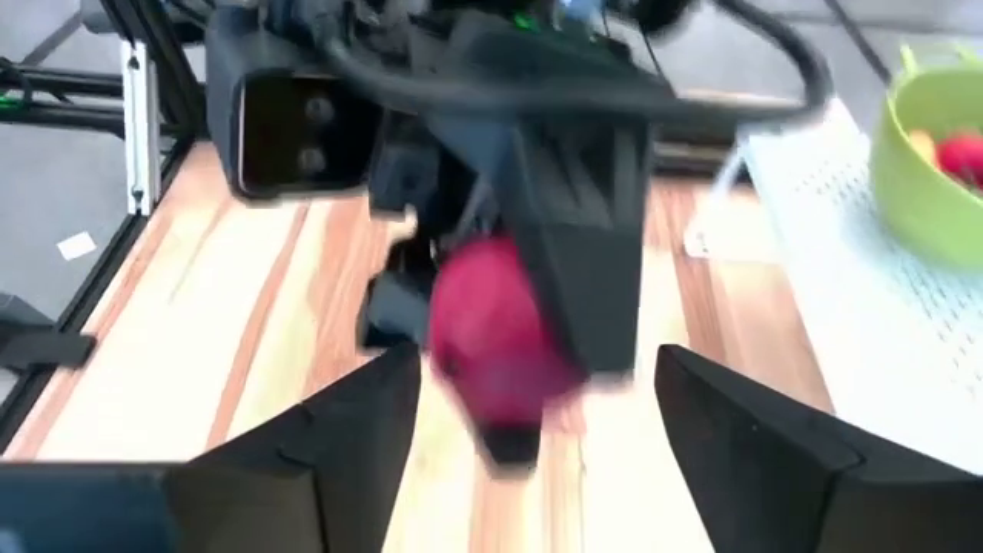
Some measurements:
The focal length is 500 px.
- fingers to the green bowl @ 930,209 how far
Measure in millimetres. Leave out the unit.
= 283
- left/right distance from the fingertips to the white perforated rack @ 893,309
Measure in millimetres. Leave out the unit. Positive means right.
= 219
- What's the remaining forward stroke to the white perforated rack @ 893,309, in millimetres? Leave out the unit.
= 164
